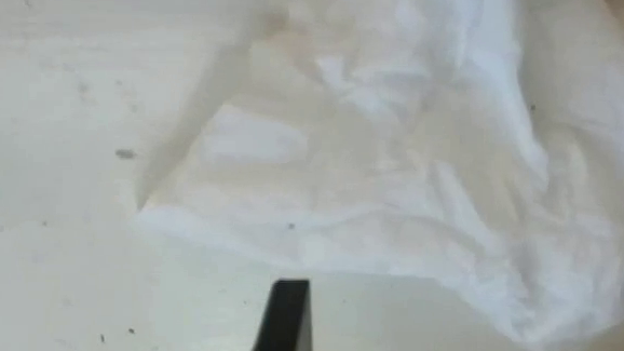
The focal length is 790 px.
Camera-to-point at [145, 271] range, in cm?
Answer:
28.2
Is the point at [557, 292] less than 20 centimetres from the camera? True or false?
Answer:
False.
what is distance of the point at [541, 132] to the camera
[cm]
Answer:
26.8
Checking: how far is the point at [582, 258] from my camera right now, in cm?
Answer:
28.8
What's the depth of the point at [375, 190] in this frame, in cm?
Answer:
25.7
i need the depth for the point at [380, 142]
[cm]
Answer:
25.5
